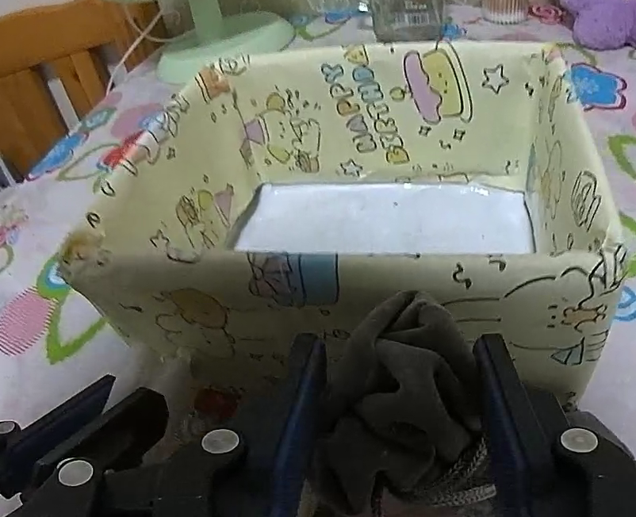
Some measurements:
Does the camera see the spot at pixel (185, 247) at a greater distance than the spot at pixel (398, 346)?
yep
So how far away from us is the spot at pixel (174, 288) in this picture? No need to be exact.
155 millimetres
Which of the two, the spot at pixel (97, 69) or the spot at pixel (566, 173), is further from the camera?
the spot at pixel (97, 69)
the spot at pixel (216, 383) further from lens than the spot at pixel (500, 461)
yep
From the spot at pixel (216, 383), how far is the spot at pixel (174, 288)? No need to be exact.
66 millimetres
